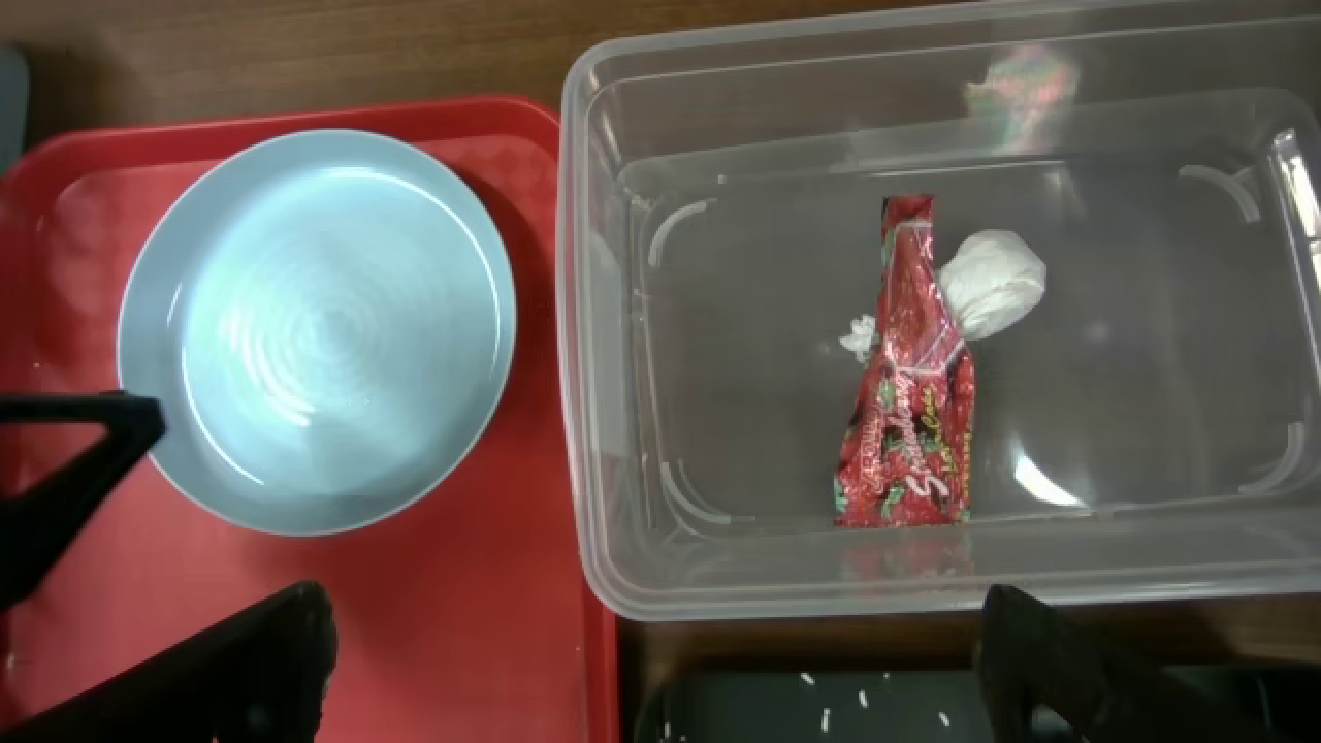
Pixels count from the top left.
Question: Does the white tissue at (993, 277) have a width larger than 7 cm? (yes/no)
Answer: no

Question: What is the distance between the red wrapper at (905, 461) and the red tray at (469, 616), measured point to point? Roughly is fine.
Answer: 20 cm

